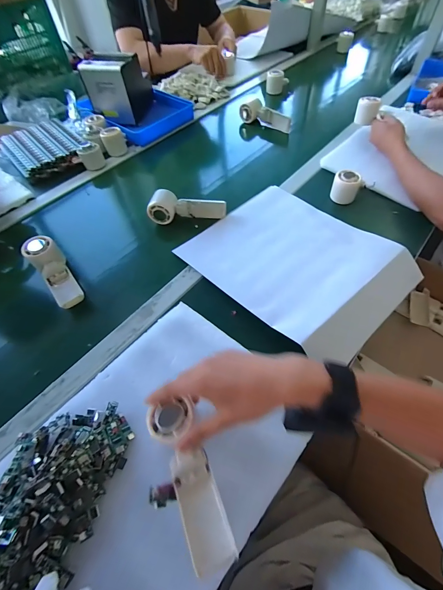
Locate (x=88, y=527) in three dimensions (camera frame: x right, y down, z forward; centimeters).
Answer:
(-14.1, 24.9, 30.1)

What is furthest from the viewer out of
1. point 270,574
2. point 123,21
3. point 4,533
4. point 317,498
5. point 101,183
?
point 123,21

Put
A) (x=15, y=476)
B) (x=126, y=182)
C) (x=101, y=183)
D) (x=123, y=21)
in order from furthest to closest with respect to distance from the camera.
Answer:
(x=123, y=21)
(x=126, y=182)
(x=101, y=183)
(x=15, y=476)

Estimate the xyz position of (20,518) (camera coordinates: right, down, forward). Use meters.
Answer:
(-0.205, 0.229, 0.291)

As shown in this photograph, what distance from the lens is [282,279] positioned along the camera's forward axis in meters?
0.511

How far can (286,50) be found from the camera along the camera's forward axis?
3.759 feet

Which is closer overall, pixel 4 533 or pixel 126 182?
pixel 4 533

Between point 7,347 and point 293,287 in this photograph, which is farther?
point 7,347

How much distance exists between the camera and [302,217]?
59.7 centimetres

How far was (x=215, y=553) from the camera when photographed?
260 mm

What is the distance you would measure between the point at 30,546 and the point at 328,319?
0.438 m

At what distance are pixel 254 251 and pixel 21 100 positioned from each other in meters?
2.241

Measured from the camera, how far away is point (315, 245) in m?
0.542

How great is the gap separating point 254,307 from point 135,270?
33.85 inches

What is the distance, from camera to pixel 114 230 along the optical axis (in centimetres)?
102.1

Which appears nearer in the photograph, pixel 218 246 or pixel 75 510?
pixel 75 510

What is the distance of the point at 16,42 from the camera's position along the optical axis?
1789 millimetres

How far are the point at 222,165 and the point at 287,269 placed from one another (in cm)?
136.9

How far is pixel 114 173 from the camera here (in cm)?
83.9

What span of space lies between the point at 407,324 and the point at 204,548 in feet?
2.022

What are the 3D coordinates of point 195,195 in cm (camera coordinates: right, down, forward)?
(-15.9, -63.7, 180.0)

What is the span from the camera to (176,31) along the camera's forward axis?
114.9 centimetres

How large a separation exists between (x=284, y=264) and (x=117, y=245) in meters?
0.759
